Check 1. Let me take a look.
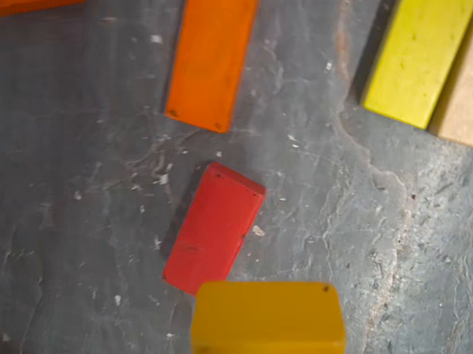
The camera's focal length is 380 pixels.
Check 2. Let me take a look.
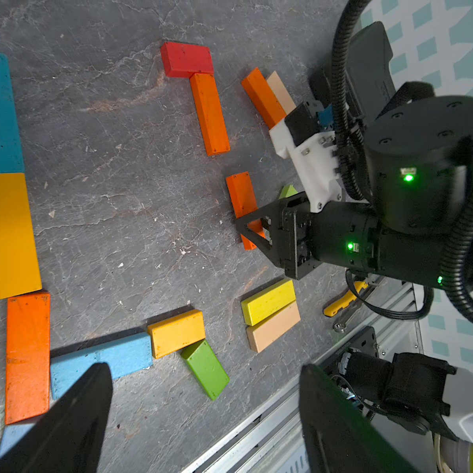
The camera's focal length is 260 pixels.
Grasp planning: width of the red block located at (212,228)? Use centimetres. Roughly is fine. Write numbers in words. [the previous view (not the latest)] three centimetres
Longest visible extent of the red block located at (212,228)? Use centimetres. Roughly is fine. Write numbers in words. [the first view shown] six centimetres
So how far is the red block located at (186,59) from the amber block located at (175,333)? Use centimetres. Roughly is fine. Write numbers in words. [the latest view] twenty-nine centimetres
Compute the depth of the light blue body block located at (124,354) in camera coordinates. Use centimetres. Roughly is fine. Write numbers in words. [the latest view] twenty-five centimetres
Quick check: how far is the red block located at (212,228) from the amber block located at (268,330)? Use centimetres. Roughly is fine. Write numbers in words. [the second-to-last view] eleven centimetres
